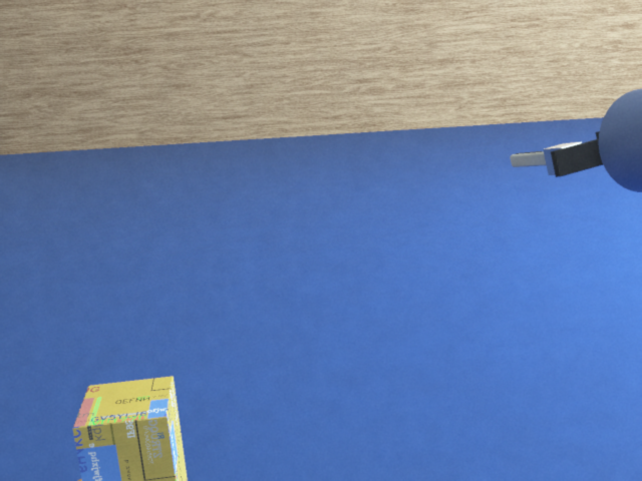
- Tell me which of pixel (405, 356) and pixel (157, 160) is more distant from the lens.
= pixel (157, 160)
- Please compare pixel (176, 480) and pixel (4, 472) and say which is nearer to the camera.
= pixel (176, 480)
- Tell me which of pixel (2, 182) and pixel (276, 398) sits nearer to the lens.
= pixel (276, 398)
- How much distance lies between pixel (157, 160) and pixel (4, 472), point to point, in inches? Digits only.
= 79.2
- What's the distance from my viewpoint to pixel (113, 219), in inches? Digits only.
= 79.4
